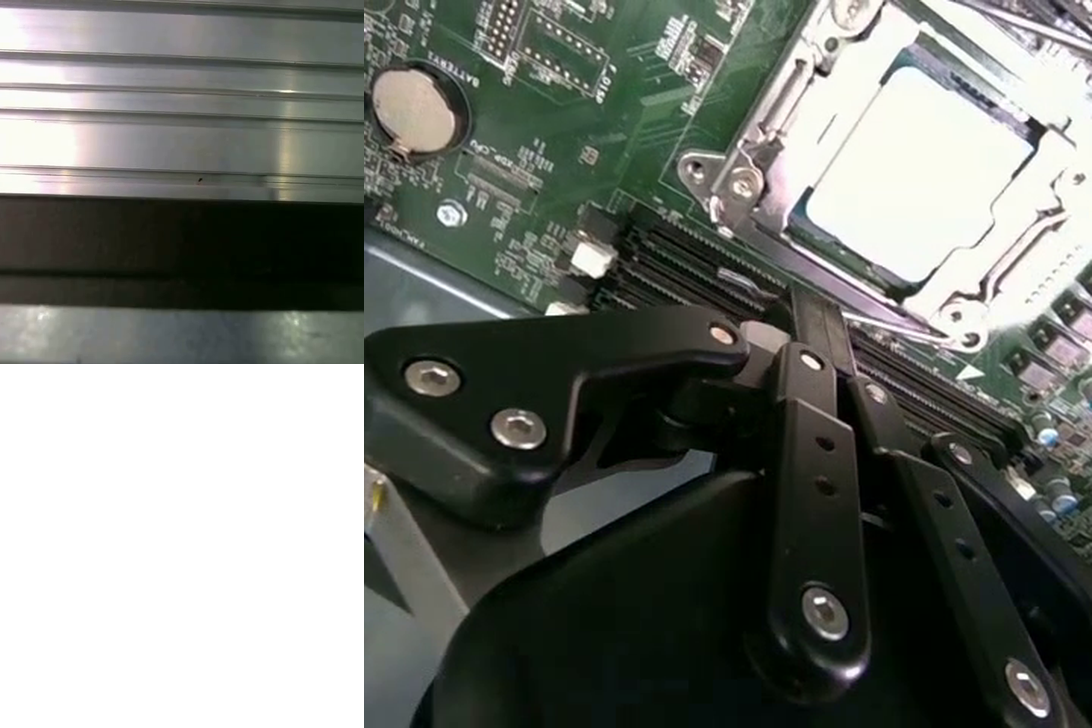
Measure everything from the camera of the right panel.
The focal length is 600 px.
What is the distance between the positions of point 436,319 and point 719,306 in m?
0.08

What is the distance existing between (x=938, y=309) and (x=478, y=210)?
13.2 centimetres

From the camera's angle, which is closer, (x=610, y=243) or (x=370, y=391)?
(x=370, y=391)

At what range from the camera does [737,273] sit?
0.562ft

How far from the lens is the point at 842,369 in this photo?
13.0 centimetres

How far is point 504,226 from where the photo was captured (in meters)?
0.17

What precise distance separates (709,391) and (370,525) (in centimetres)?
5.5

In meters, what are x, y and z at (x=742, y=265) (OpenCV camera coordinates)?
(0.004, -0.028, 0.170)

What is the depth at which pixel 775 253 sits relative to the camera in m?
0.17

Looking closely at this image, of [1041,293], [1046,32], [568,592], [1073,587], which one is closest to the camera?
[568,592]

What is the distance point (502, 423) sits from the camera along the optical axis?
7.5 centimetres

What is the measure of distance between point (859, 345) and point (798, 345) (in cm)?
5.9

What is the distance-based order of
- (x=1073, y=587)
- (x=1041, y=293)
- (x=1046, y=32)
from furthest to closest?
(x=1041, y=293) → (x=1046, y=32) → (x=1073, y=587)

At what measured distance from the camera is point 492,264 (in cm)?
17.9

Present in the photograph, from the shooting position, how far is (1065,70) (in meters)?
0.14

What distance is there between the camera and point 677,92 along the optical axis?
148 mm

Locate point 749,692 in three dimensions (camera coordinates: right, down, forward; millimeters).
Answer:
(2, 34, 61)

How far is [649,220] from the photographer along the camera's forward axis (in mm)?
162

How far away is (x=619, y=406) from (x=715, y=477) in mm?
21

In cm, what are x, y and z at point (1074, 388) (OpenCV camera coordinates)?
(11.0, 0.8, 18.5)

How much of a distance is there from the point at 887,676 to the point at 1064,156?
130 millimetres

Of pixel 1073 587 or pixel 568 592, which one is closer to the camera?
pixel 568 592

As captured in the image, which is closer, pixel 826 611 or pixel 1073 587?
pixel 826 611
